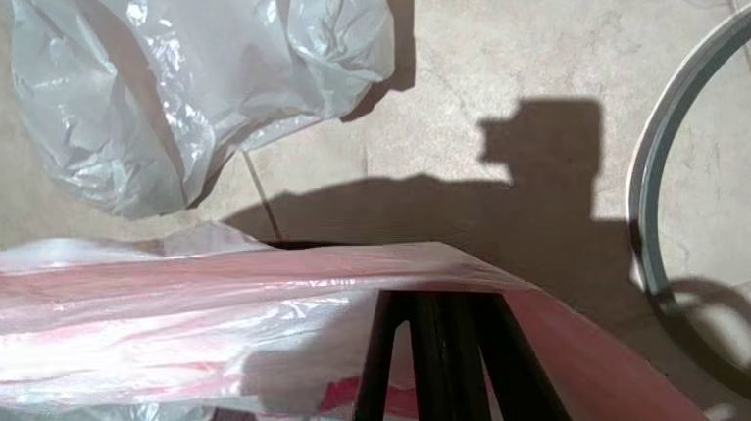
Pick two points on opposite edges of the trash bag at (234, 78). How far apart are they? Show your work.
Actual span ≈ 19.5 cm
Opposite edges: (14, 78), (383, 78)
Apparent span = 383 − 14 = 369 px
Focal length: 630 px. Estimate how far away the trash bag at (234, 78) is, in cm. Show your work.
Depth = focal length × actual span / apparent span = 630 × 19.5 / 369 = 33.3 cm
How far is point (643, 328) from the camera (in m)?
0.382
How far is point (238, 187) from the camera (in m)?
0.419
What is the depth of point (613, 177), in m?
0.351
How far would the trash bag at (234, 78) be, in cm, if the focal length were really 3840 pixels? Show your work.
Depth = focal length × actual span / apparent span = 3840 × 19.5 / 369 = 202.9 cm
